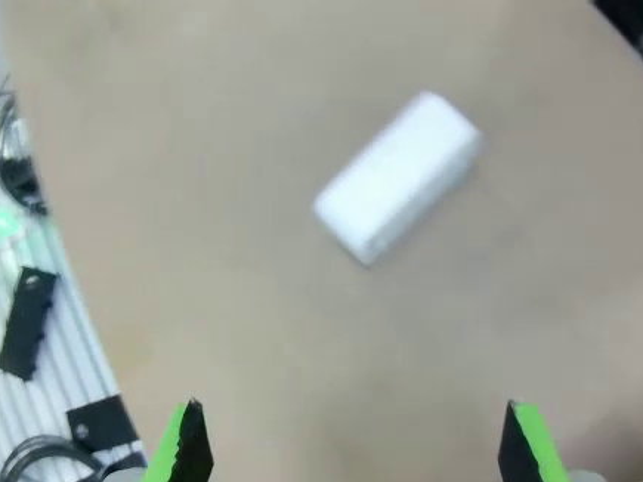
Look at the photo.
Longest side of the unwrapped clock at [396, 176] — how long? 13.3 cm.
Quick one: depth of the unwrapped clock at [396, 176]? 38.3 cm.
